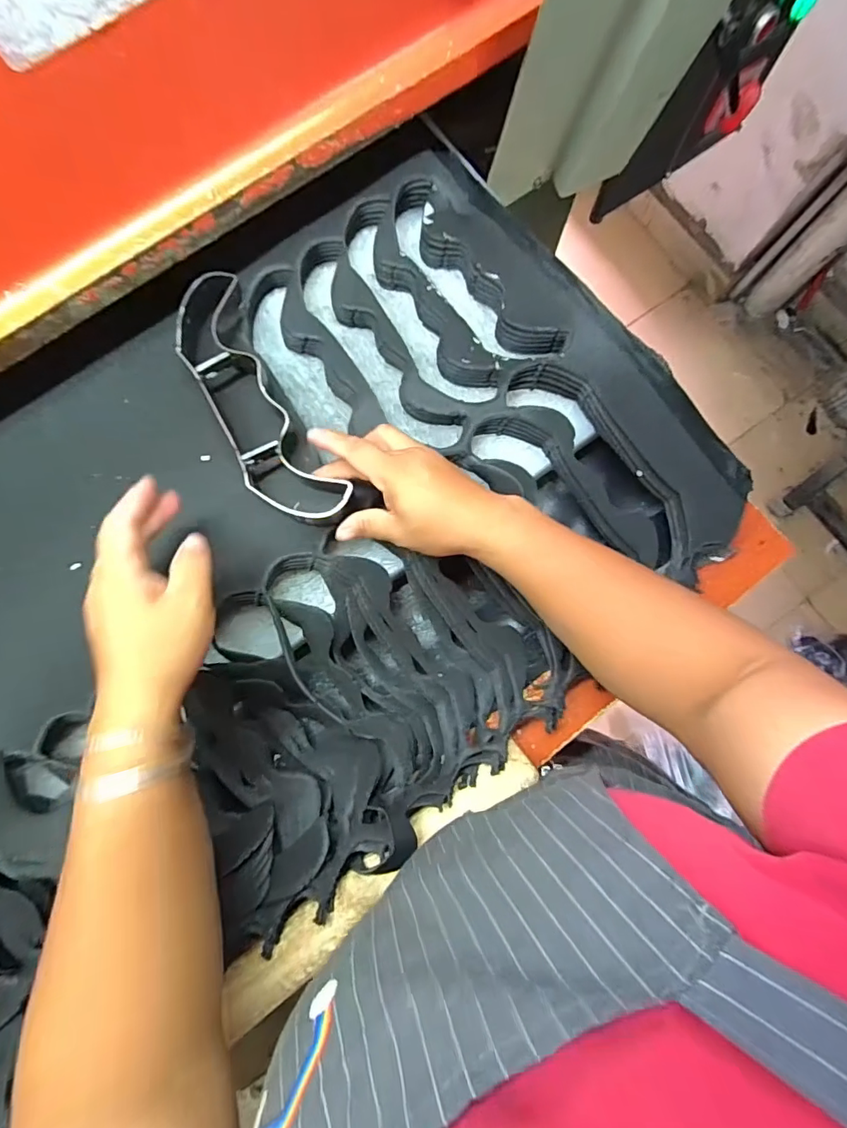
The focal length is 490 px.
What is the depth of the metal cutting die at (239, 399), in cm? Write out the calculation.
Opposite edges: (193, 280), (330, 525)
Real size: about 22.8 cm
Size in the image = sqrt((330 - 193)^2 + (525 - 280)^2) = 281 px
Depth = focal length * real size / size in the image = 490 * 22.8 / 281 = 39.8 cm
